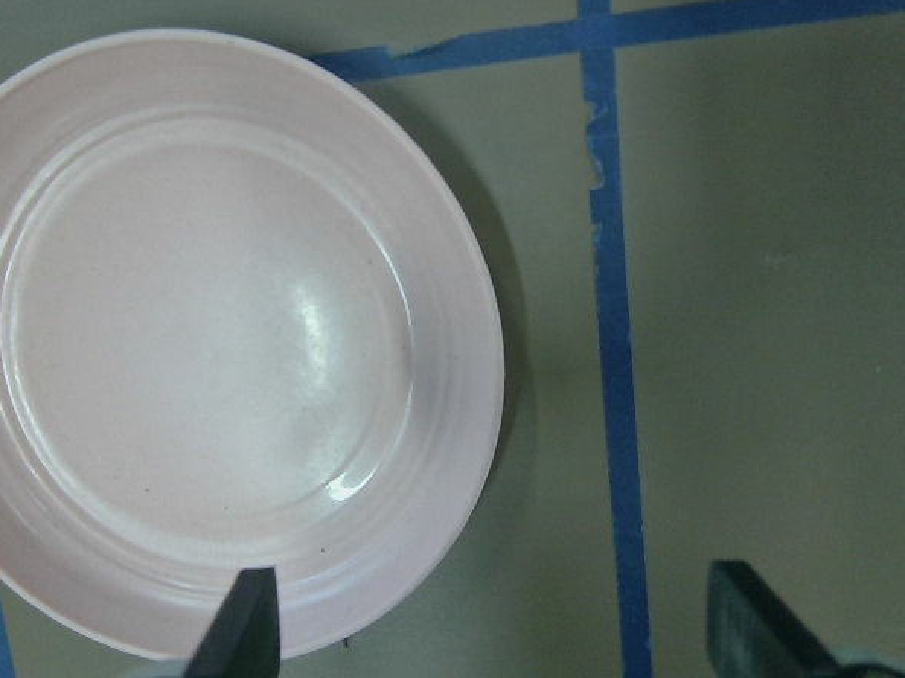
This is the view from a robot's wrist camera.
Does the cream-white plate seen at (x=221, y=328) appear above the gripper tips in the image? Yes.
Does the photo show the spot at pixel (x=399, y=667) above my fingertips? No.
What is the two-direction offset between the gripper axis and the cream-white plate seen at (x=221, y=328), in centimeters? Go 8 centimeters left and 5 centimeters up.
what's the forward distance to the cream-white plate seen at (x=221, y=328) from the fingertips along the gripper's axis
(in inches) Approx. 3 inches.
